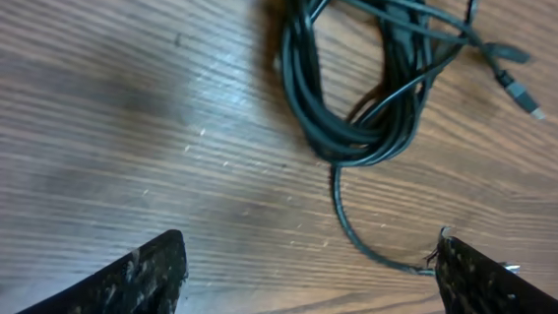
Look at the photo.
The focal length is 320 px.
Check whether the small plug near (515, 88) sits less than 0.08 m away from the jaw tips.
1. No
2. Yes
1. No
